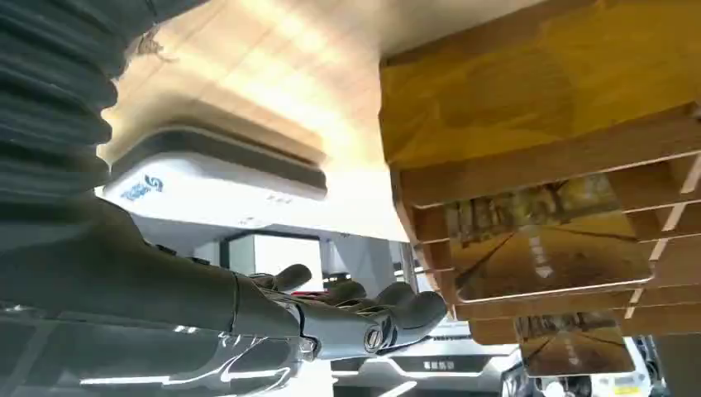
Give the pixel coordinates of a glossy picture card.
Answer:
<545, 241>
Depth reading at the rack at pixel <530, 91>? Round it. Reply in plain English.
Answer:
Estimated at 5 inches.
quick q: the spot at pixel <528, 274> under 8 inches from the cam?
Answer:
Yes
